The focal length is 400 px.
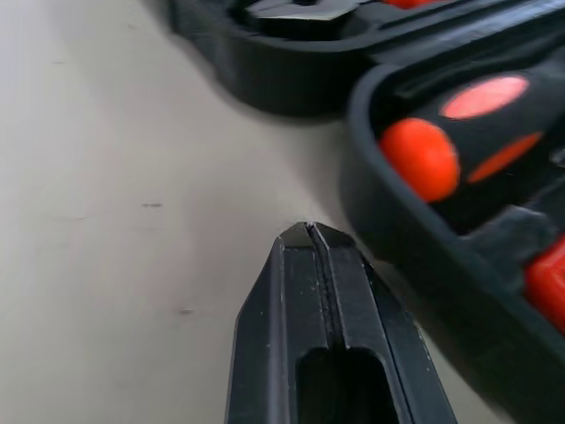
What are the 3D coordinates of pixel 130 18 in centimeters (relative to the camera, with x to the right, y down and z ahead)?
(-5.8, -7.4, 15.2)

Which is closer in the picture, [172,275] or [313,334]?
[313,334]

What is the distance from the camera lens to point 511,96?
10.2 cm

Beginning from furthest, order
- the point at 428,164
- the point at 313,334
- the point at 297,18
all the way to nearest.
the point at 297,18 > the point at 428,164 > the point at 313,334

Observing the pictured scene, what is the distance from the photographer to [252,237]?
101 millimetres

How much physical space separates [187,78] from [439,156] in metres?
0.09

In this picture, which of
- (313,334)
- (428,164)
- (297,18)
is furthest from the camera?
(297,18)

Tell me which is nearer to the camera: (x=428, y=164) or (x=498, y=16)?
(x=428, y=164)

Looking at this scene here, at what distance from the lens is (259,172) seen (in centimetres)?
11.2

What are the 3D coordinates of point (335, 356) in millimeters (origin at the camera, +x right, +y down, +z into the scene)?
(8, 21, 58)

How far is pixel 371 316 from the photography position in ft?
0.21

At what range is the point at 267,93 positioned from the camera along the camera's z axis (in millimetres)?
112

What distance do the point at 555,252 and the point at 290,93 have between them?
2.93 inches

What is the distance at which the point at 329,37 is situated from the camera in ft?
0.39

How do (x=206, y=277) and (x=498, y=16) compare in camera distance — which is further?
(x=498, y=16)

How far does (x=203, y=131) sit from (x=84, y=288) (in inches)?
2.20

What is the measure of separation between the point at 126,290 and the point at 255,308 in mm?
40

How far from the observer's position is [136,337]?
8.4 cm

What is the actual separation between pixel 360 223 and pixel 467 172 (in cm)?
2.7

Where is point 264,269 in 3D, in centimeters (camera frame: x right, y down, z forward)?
(-0.4, 1.1, 7.6)

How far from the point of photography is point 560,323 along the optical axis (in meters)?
0.08

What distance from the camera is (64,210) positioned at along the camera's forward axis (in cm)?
10.1

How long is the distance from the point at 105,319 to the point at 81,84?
0.08 meters
